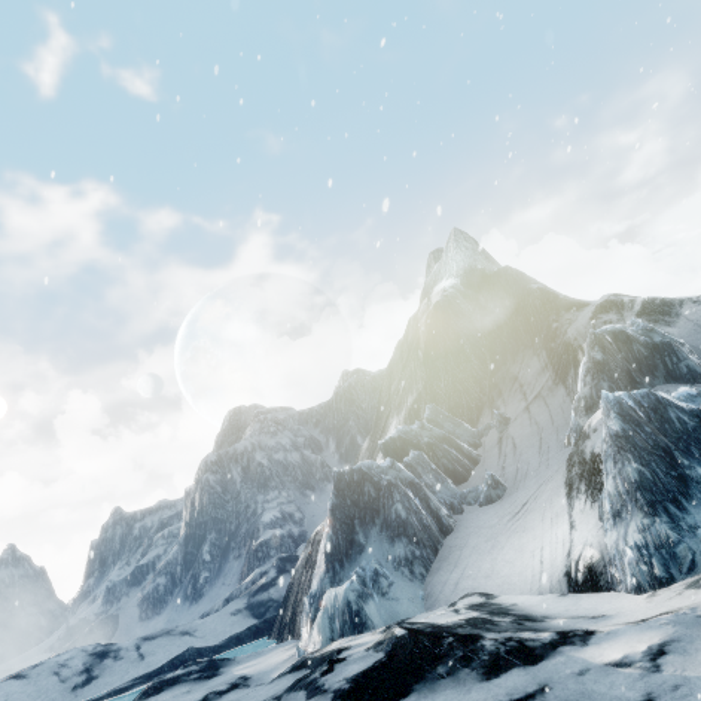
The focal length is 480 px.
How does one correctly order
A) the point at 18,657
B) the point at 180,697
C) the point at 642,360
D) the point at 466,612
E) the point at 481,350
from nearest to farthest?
the point at 466,612, the point at 180,697, the point at 642,360, the point at 481,350, the point at 18,657

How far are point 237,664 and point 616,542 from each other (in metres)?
17.6

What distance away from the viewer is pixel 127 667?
108 ft

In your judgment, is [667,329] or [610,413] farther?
[667,329]

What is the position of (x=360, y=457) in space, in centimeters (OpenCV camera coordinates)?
(95, 1071, 4743)

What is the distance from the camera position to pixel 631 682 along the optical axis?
7.74 m

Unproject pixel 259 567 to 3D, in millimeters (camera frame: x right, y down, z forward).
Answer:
(-9843, 23416, 51012)

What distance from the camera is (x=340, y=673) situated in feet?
35.3

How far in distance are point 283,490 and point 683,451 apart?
55755 mm

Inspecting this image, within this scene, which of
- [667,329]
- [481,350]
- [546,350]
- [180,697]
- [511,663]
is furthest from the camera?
[481,350]

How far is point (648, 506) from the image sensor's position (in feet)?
48.8

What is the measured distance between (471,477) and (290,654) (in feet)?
49.1

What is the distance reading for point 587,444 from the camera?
20381 mm

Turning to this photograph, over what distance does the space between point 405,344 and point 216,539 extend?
3689 cm

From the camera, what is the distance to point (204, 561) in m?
60.2

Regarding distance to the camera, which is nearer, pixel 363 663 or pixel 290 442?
pixel 363 663

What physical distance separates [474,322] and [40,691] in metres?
43.0

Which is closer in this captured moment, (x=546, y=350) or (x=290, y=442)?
(x=546, y=350)

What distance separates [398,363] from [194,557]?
1537 inches

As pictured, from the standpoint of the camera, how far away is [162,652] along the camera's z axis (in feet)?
114

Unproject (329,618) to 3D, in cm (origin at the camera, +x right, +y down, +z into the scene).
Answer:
(-88, 1092, 1940)

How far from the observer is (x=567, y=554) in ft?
54.2

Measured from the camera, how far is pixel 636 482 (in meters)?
15.6
